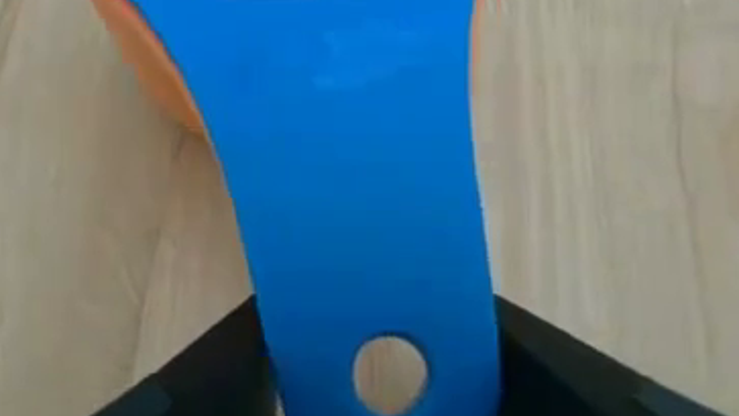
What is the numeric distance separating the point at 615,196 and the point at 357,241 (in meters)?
0.08

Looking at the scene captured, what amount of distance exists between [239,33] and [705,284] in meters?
0.11

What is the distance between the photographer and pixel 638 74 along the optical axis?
0.16 metres

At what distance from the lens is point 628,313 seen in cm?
13.5

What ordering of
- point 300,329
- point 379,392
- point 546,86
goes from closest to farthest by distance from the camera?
point 300,329
point 379,392
point 546,86

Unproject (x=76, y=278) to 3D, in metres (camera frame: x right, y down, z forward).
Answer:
(-0.060, 0.014, 0.130)

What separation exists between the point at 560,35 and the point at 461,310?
3.95 inches

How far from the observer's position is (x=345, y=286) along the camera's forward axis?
0.274ft

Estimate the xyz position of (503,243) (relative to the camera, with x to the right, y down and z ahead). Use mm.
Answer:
(27, 7, 140)

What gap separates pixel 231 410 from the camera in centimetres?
7.0

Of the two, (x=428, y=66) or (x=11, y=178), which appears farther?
(x=11, y=178)

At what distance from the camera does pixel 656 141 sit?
0.15 meters

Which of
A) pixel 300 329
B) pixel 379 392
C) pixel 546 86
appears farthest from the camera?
pixel 546 86

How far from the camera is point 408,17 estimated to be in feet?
0.30

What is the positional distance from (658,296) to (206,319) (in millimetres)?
90

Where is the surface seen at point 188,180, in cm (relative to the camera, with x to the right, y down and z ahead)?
(-4.0, -0.6, 14.0)

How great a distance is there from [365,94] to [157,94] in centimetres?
7.3

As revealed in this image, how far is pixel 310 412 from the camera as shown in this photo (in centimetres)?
8.3

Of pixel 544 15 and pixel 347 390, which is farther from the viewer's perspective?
pixel 544 15

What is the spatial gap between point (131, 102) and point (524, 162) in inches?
3.53

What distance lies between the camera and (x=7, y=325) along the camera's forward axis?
4.91 inches

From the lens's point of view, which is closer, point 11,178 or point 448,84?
point 448,84

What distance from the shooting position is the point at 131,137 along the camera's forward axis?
14.3 cm
